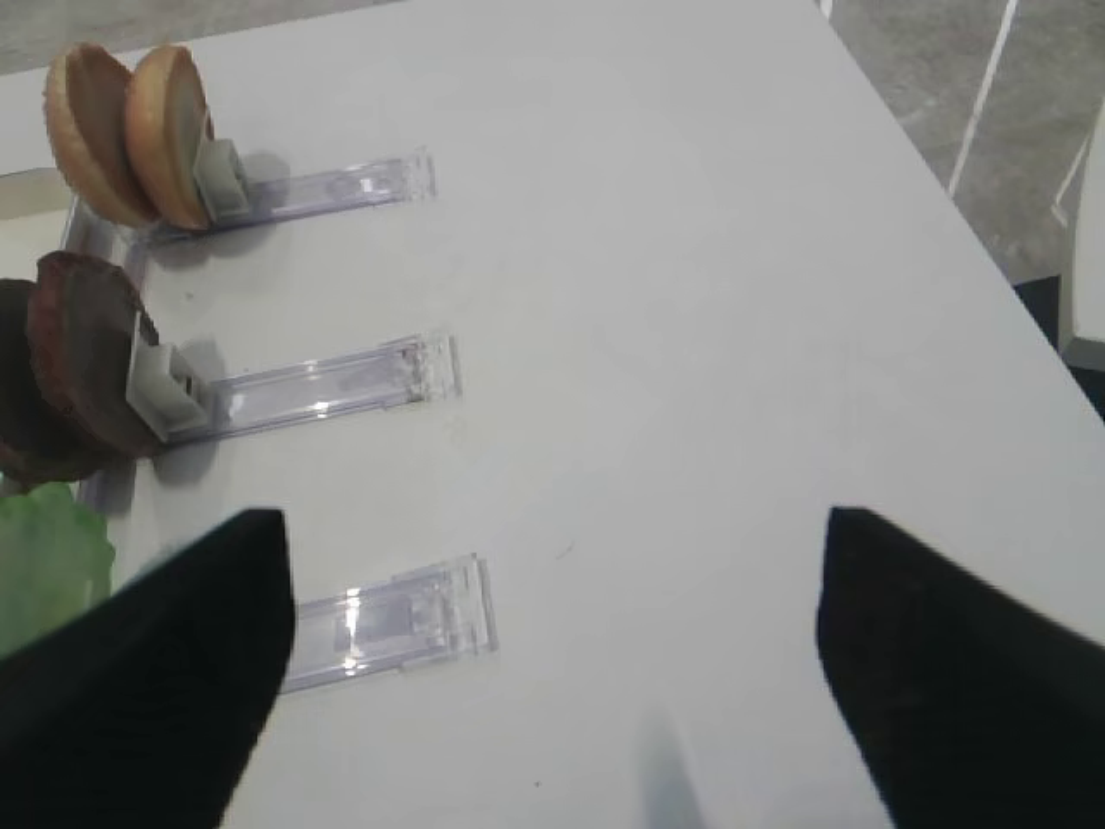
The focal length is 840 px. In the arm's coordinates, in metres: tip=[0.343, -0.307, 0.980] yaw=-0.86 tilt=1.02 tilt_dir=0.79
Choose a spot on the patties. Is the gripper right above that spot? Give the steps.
Patties: pixel (80, 361)
Going straight down, the gripper lands at: (624, 824)
Offset right in the picture ≈ -0.203 m
Offset up in the picture ≈ 0.154 m
Picture right, in the arm's axes = (cos(yaw), sin(yaw)) = (cos(-0.86), sin(-0.86)) = (0.652, -0.758)
Picture up, in the arm's axes = (-sin(yaw), cos(yaw)) = (0.758, 0.652)
Move = offset right * picture right + offset up * picture up = -0.203 * (0.652, -0.758) + 0.154 * (0.758, 0.652) = (-0.016, 0.254) m
Target = tip + move = (0.343, -0.307) + (-0.016, 0.254) = (0.327, -0.053) m
Length of the move = sqrt((-0.016)^2 + 0.254^2) = 0.255 m
Lined up (within 0.02 m)? 0.255 >= 0.02, so no
